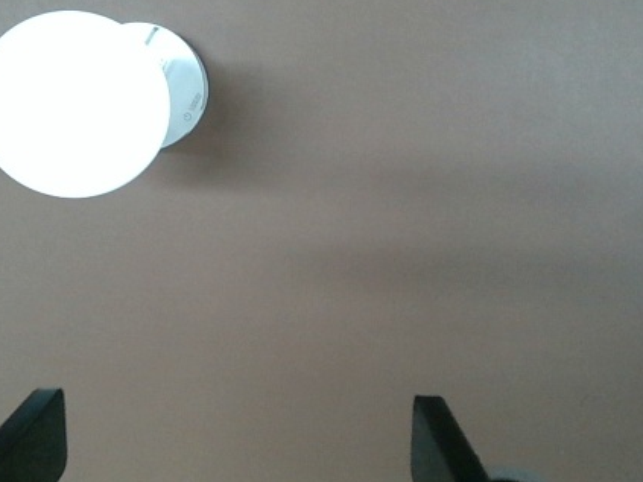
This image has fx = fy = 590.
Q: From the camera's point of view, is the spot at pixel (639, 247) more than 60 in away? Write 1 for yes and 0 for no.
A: 0
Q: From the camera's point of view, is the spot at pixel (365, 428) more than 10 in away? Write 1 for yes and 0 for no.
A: 1
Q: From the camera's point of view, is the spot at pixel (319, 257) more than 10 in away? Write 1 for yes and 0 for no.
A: 1
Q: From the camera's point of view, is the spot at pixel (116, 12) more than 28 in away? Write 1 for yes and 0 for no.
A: 0
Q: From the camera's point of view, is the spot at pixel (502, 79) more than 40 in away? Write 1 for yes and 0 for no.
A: 0
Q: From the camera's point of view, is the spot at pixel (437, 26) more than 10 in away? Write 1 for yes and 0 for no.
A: 1
